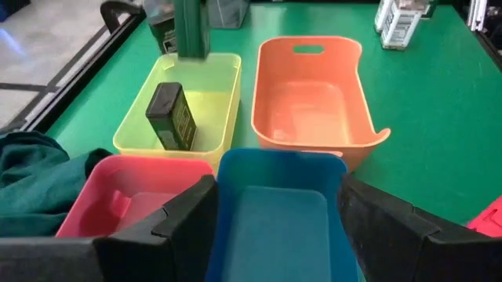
In the gripper's forward direction, the gap from the tips to the blue bin located at (274, 211) measures 6 in.
